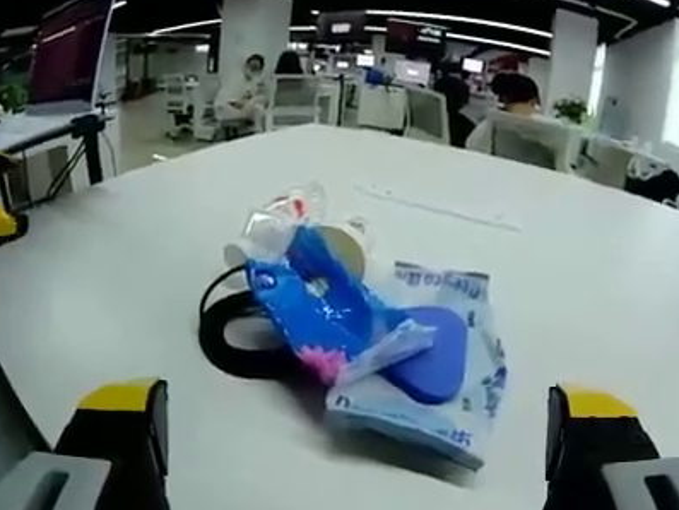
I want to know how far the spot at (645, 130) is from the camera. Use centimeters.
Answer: 315.9 centimeters from the camera.
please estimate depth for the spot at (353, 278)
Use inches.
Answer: Maybe 10.8 inches.
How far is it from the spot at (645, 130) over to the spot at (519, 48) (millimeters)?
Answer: Somewhere around 2723 millimeters.
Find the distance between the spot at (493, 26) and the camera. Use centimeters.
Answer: It's about 476.6 centimeters away.
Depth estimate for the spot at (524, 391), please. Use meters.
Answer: It's 0.250 meters away.
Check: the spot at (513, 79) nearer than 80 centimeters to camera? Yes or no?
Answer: No.
